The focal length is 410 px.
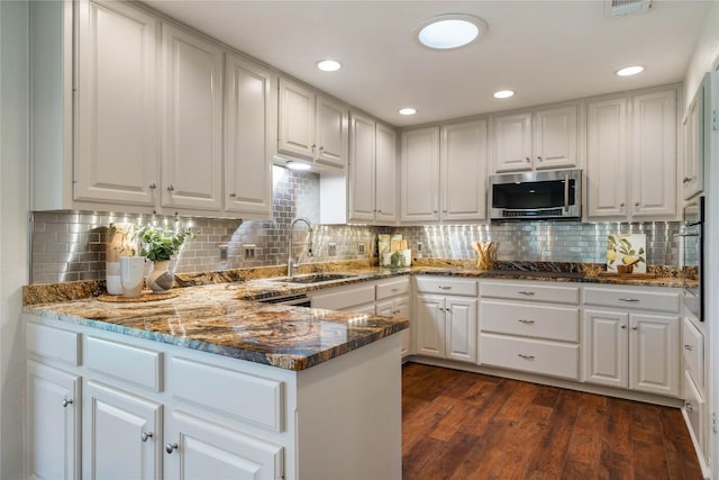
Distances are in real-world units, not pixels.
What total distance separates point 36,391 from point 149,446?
2.91 feet

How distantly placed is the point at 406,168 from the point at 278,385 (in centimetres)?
359

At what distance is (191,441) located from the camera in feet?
4.36

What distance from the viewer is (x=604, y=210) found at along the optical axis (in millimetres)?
3457

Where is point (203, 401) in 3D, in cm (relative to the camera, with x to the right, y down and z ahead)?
(-48, 50, 129)

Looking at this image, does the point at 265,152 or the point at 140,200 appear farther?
the point at 265,152

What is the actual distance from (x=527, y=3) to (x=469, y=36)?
1.28 feet

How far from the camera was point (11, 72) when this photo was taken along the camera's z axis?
6.38ft

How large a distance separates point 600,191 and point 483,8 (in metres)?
2.05

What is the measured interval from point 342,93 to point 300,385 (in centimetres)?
283

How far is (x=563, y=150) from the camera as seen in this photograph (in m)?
3.63

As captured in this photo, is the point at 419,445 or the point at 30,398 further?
the point at 419,445

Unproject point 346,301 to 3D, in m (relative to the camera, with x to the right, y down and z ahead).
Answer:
(-0.10, 0.47, 3.13)

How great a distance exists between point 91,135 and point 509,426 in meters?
2.84

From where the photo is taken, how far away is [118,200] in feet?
6.61

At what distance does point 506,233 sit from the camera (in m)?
4.12

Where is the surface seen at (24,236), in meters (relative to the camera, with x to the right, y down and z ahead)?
(-1.60, -0.02, 1.98)

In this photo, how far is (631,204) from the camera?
3.35 m

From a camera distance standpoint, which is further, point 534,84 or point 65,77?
point 534,84

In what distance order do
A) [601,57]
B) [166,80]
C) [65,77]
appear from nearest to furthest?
[65,77] < [166,80] < [601,57]

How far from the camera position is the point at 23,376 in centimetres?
195

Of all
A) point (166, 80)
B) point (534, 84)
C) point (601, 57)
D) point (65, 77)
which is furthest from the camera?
point (534, 84)

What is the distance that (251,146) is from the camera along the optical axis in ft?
9.00
